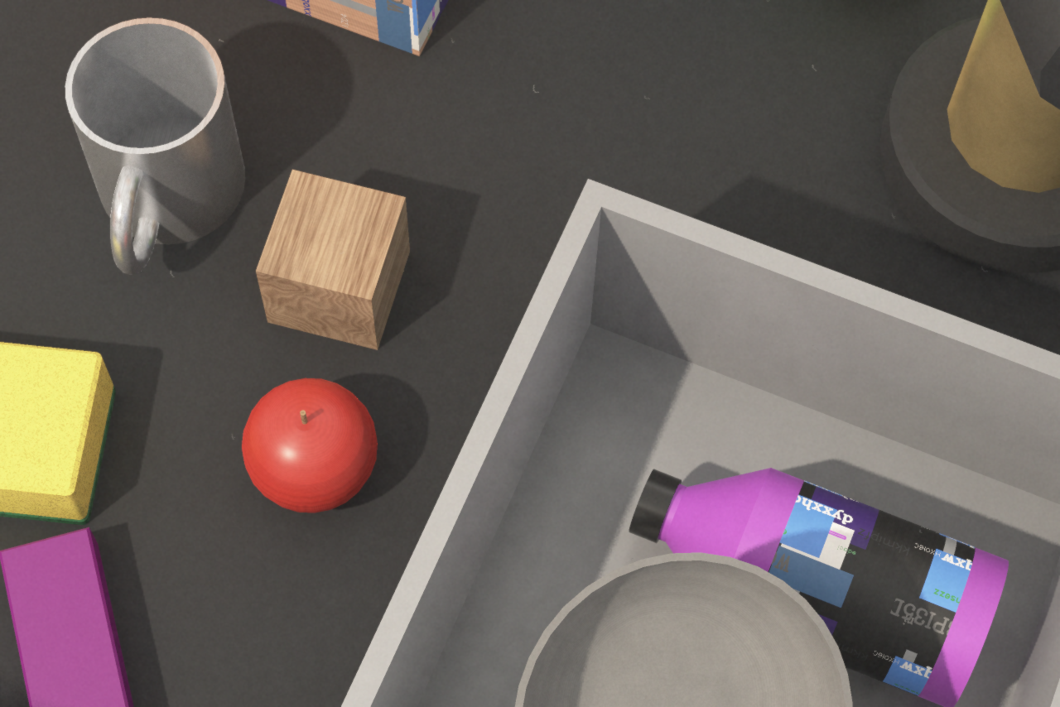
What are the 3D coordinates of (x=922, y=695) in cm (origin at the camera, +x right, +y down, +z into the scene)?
(16.7, 14.6, 90.3)

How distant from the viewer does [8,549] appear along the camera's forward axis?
3.064 feet

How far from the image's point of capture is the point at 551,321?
887 millimetres

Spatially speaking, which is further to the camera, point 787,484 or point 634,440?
point 634,440

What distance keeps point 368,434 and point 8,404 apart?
0.161 meters

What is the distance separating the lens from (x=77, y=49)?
106.8 centimetres

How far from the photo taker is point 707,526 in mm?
905

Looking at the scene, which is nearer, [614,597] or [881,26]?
[614,597]

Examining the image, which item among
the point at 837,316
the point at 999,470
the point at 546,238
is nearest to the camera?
the point at 837,316

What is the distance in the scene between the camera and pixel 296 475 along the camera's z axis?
92.5cm

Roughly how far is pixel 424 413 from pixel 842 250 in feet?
0.716

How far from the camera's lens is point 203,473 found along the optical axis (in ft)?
3.200

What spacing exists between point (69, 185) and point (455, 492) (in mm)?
305

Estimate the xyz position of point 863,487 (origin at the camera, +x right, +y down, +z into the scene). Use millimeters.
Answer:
(153, 61, 974)

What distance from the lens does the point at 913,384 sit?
0.926 meters

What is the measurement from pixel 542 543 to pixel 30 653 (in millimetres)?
230

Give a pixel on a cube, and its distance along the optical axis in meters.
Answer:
(334, 259), 0.961 meters

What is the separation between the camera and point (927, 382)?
919 mm
